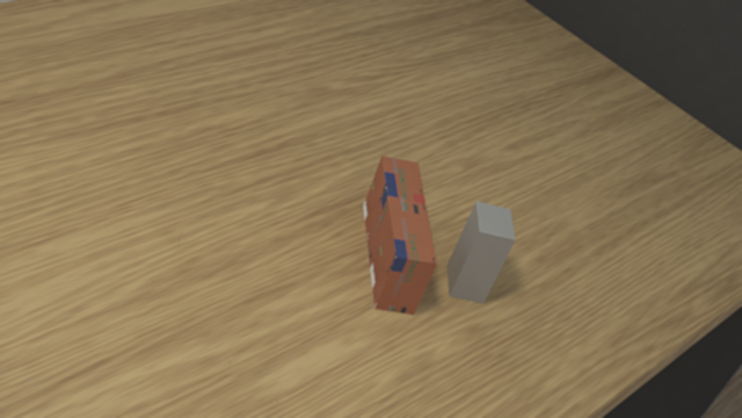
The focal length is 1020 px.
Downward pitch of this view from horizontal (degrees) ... 37
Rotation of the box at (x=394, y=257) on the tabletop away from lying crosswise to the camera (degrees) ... 85
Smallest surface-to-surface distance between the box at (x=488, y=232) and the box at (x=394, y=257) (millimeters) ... 39
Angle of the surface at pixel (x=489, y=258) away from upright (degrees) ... 0
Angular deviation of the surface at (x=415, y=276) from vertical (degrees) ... 0
